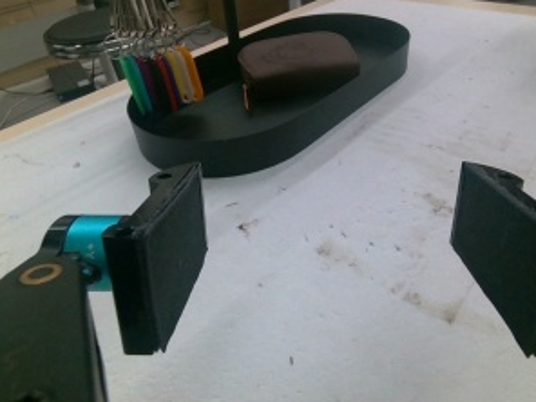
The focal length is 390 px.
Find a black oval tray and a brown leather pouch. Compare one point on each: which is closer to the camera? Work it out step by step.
Black oval tray: pixel (239, 142), depth: about 25.4 cm
Brown leather pouch: pixel (305, 62), depth: about 35.1 cm
Compare the depths: 25.4 < 35.1
Answer: black oval tray
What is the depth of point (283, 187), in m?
0.255
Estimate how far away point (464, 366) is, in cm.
15.5
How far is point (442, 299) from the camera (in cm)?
18.1
